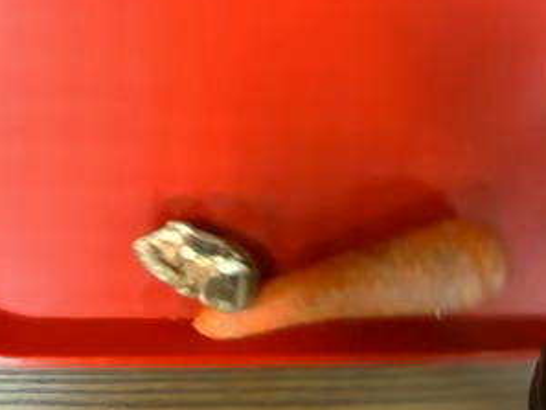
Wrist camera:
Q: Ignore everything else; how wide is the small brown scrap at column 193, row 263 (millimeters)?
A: 27 millimeters
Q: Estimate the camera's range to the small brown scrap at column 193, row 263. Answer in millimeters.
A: 236 millimeters
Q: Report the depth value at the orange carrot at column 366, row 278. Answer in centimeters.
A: 24.3 centimeters
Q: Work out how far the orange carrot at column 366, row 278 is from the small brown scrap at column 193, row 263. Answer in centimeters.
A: 7.0 centimeters
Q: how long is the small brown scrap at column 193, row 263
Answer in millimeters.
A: 50 millimeters
